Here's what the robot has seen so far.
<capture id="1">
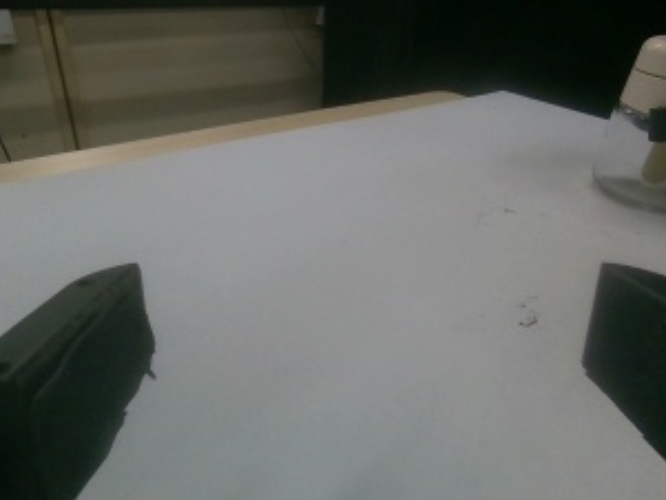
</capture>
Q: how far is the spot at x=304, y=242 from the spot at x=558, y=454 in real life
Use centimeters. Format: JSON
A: {"result_cm": 17.8}
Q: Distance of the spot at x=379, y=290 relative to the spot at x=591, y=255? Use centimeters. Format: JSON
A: {"result_cm": 14.9}
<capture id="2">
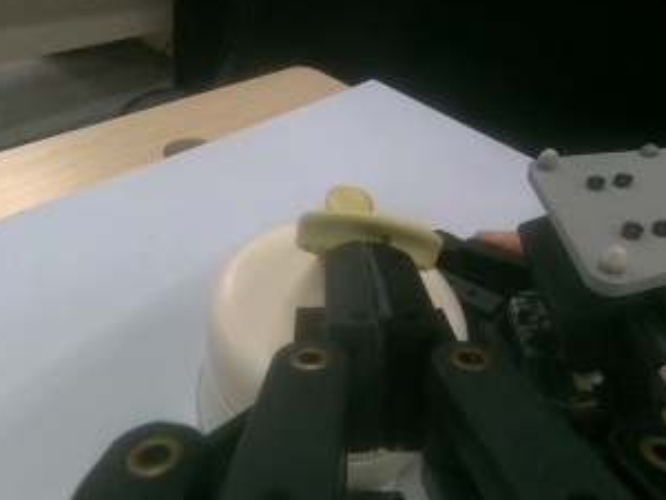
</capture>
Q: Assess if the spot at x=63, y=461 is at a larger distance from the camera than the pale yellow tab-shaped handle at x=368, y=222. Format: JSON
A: {"result": true}
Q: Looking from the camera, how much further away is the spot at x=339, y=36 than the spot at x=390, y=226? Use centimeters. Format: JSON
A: {"result_cm": 83.6}
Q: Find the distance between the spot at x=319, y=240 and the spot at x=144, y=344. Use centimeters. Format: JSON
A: {"result_cm": 17.3}
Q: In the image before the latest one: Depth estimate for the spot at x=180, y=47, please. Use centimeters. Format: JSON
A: {"result_cm": 143.3}
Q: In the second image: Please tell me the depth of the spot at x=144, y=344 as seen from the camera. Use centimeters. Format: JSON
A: {"result_cm": 24.8}
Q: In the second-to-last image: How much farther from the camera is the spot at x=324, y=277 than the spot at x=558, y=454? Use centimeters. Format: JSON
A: {"result_cm": 8.8}
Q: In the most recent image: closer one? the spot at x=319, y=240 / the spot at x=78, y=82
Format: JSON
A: {"result": "spot at x=319, y=240"}
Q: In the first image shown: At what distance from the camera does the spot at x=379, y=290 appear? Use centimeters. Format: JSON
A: {"result_cm": 26.3}
